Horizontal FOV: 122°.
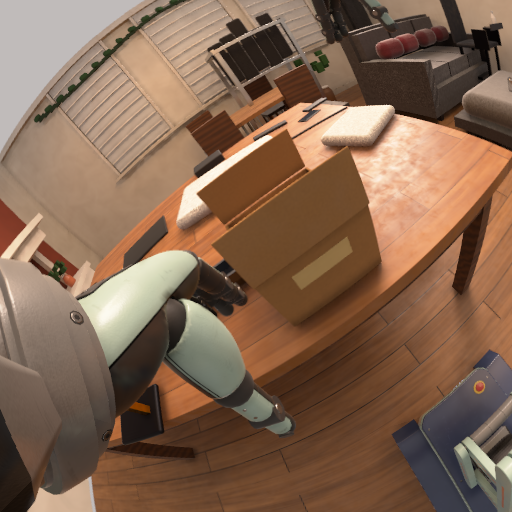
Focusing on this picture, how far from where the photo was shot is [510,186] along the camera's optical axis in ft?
2.932

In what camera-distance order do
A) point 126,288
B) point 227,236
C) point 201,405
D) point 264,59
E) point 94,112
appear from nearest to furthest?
point 126,288, point 227,236, point 201,405, point 264,59, point 94,112

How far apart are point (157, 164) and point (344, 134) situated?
3.176 meters

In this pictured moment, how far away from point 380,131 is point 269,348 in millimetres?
774

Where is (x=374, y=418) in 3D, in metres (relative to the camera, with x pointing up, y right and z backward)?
(-0.692, 0.505, -0.771)

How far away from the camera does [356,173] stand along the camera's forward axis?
297 mm

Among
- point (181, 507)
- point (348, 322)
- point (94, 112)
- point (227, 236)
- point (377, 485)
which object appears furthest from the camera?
point (94, 112)

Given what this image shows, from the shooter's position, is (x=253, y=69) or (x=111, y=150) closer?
(x=253, y=69)

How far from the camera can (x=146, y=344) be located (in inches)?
2.47

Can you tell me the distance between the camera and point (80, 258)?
10.342ft

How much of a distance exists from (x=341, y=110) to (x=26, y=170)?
428.0 cm

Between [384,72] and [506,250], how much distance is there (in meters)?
2.030

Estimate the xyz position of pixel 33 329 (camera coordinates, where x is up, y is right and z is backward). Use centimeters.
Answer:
(-1.3, -4.1, -2.9)

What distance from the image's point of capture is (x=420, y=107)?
1.621m

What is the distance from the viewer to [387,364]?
2.926ft

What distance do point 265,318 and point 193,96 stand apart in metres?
3.348

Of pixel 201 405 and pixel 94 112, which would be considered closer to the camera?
pixel 201 405

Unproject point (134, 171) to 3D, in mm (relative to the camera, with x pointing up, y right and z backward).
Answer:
(1262, -1815, -3118)

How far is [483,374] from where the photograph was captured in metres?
0.490

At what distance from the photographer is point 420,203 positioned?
45.6 centimetres

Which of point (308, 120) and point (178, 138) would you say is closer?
point (308, 120)

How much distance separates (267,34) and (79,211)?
12.000 feet

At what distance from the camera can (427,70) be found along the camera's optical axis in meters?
1.228
